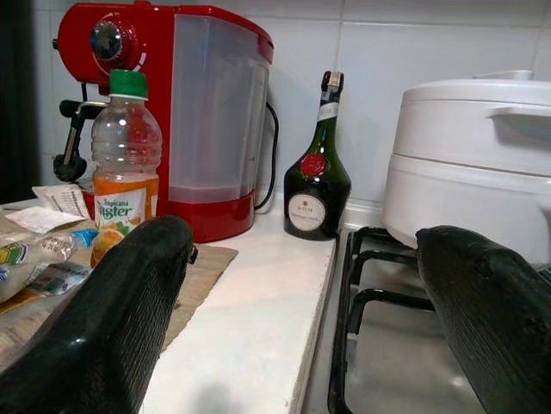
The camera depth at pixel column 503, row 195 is 29.9cm.
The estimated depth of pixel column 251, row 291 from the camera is 32.4cm.
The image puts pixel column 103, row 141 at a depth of 26.4cm.
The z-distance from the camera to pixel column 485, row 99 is 30.0cm.
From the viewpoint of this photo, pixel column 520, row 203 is 29.6cm away.
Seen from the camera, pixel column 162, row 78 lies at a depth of 39.7cm.
